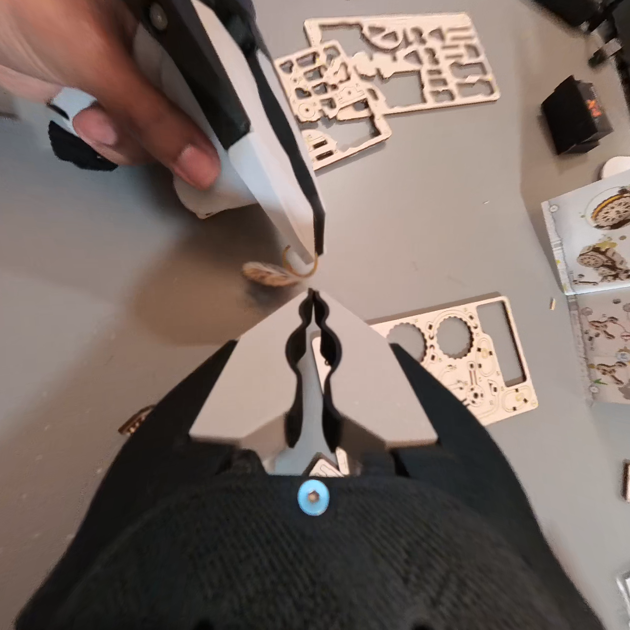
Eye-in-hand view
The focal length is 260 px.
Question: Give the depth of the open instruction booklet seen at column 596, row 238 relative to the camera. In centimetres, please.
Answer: About 20.6 centimetres.

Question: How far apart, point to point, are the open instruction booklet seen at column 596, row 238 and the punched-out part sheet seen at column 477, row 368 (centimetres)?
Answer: That's roughly 13.8 centimetres.

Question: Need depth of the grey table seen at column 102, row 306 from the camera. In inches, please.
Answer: It's 6.3 inches away.

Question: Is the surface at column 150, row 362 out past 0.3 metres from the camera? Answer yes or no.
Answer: No

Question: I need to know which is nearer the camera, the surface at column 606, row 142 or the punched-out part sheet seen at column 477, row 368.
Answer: the punched-out part sheet seen at column 477, row 368

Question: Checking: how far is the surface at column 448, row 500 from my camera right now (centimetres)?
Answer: It's about 4.9 centimetres away.

